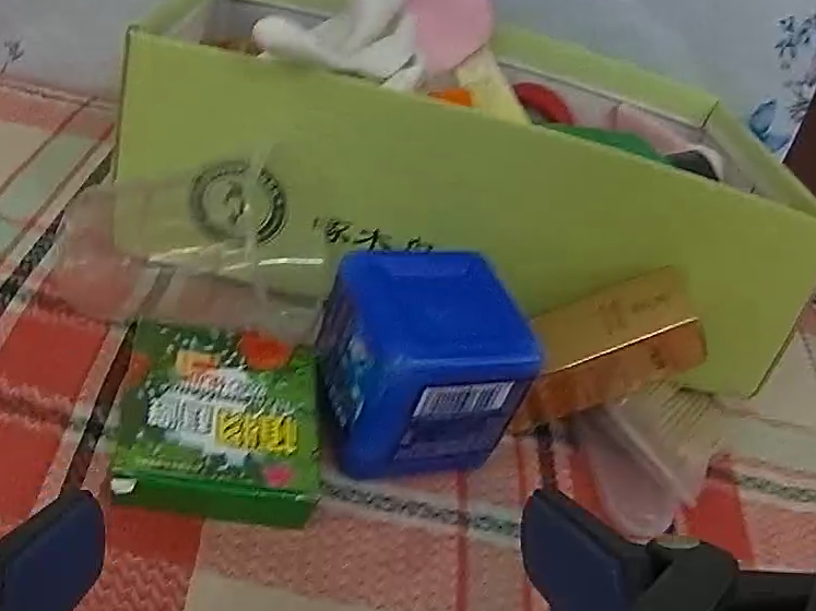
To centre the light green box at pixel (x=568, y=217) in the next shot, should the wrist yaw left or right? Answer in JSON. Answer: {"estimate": "right"}
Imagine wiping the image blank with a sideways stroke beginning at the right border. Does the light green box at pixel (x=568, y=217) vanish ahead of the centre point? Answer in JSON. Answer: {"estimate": "yes"}
